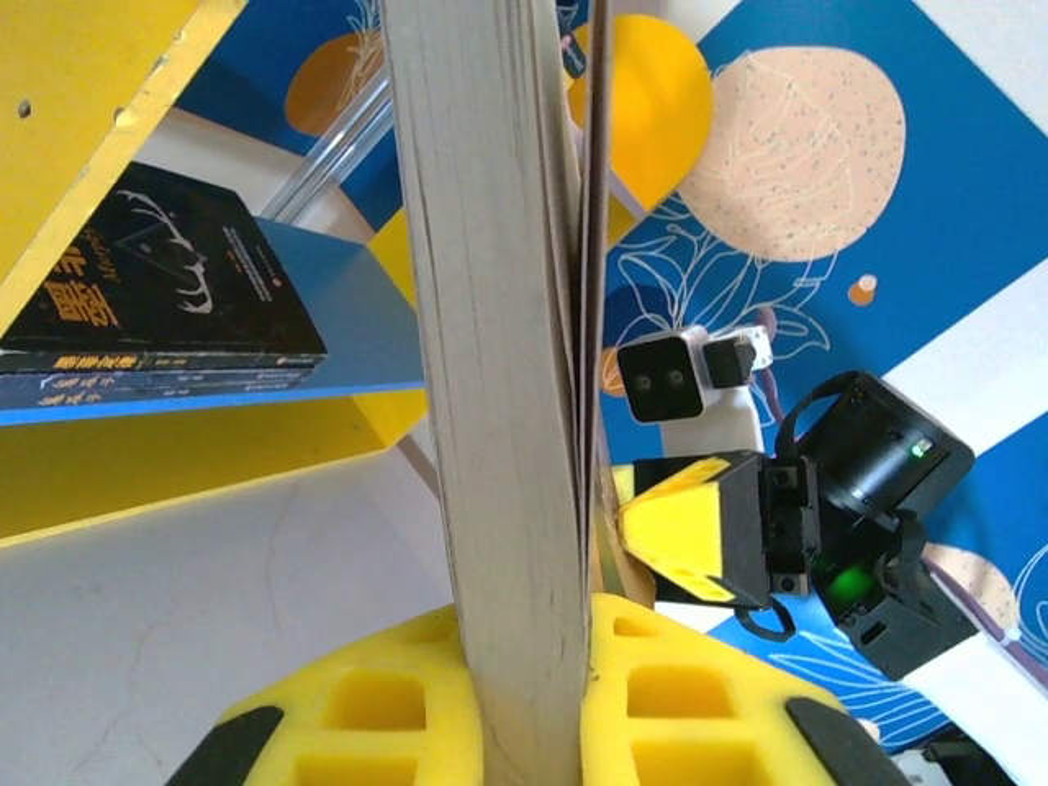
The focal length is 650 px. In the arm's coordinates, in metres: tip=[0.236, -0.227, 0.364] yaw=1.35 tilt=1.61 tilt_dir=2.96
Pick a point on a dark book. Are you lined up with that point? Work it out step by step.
Dark book: pixel (169, 279)
Going straight down, the gripper lands: below the picture
Error right in the picture ≈ -0.139 m
Error up in the picture ≈ 0.280 m
Picture right, in the arm's axes = (cos(yaw), sin(yaw)) = (cos(1.35), sin(1.35)) = (0.219, 0.976)
Picture up, in the arm's axes = (-sin(yaw), cos(yaw)) = (-0.976, 0.219)
Move = error right * picture right + error up * picture up = -0.139 * (0.219, 0.976) + 0.280 * (-0.976, 0.219) = (-0.304, -0.074) m
Target = tip + move = (0.236, -0.227) + (-0.304, -0.074) = (-0.068, -0.301) m
Distance to move = sqrt((-0.304)^2 + (-0.074)^2) = 0.313 m
Lined up (within 0.02 m)? 0.313 >= 0.02, so no
